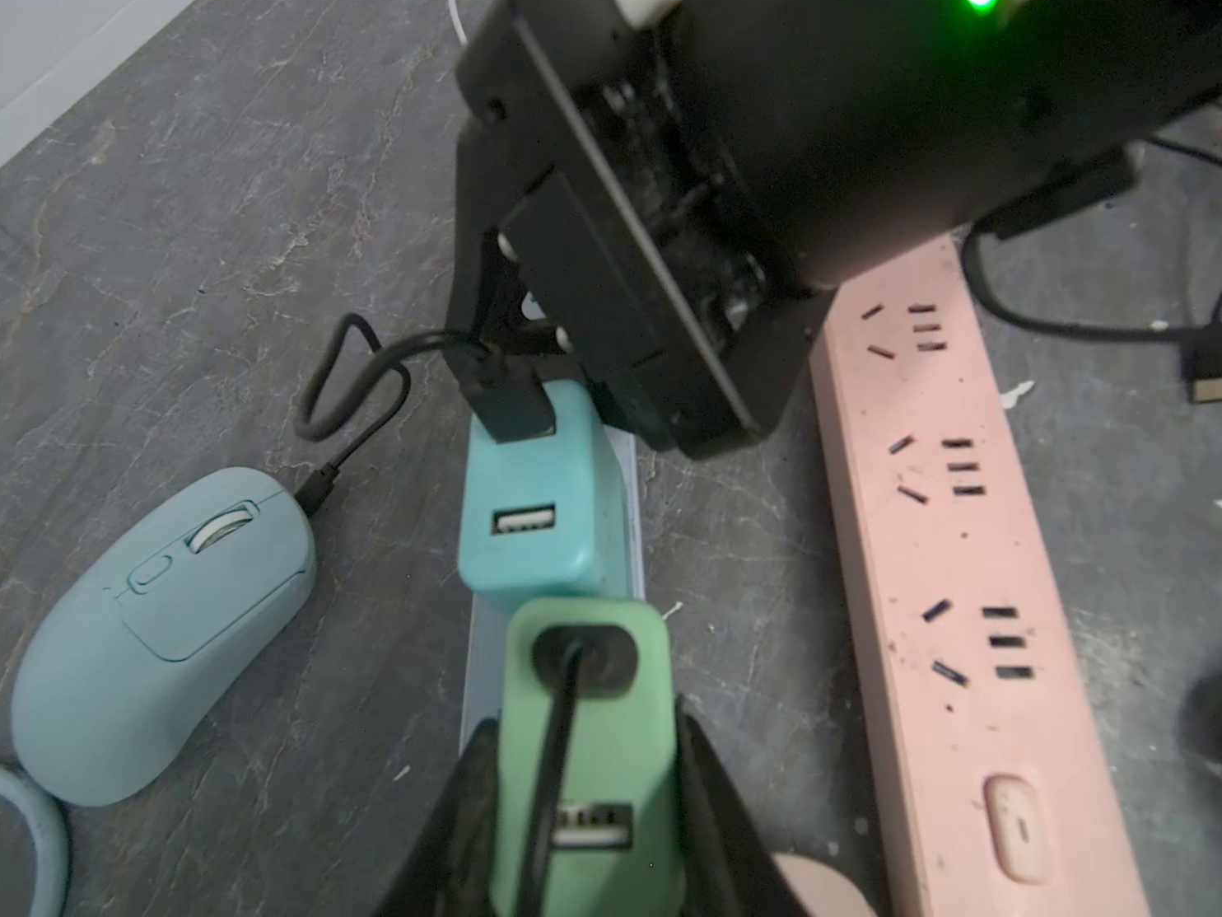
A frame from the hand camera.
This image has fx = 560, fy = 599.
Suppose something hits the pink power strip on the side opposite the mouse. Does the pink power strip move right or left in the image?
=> Left
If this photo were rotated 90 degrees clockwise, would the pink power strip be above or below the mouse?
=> Below
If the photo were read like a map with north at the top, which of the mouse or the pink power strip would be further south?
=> The pink power strip
